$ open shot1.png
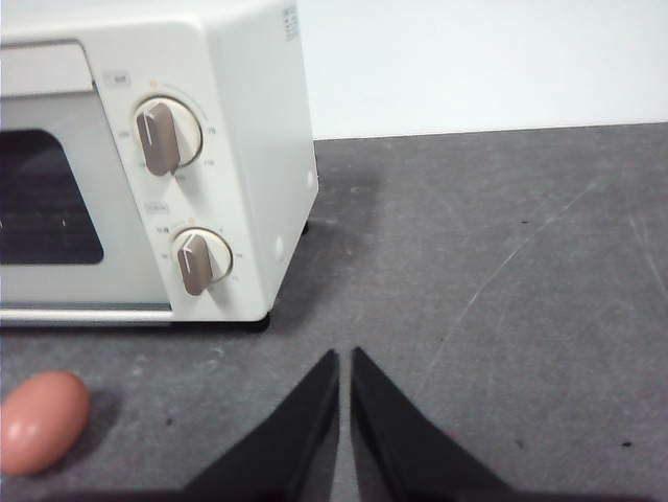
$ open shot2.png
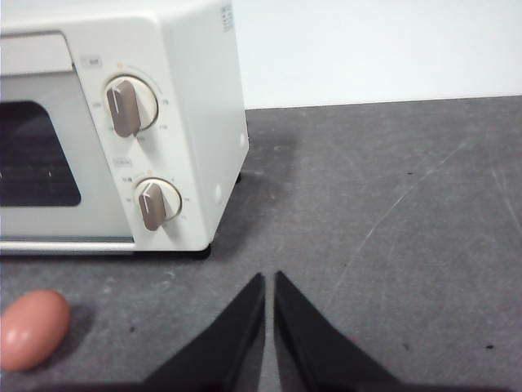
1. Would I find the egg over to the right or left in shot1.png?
left
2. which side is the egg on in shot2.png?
left
